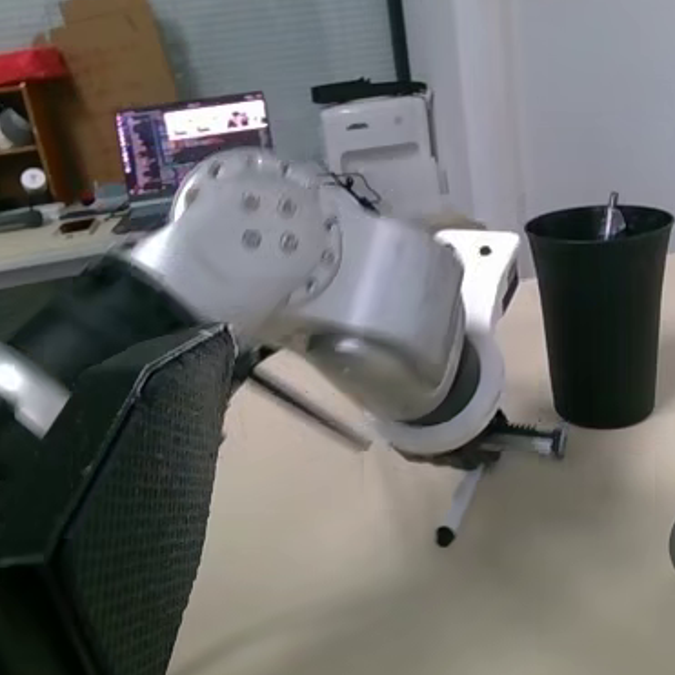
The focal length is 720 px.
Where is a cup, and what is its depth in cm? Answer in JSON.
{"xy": [601, 286], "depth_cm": 38.3}
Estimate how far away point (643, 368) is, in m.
0.41
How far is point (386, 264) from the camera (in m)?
0.26
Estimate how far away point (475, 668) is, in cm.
26.2
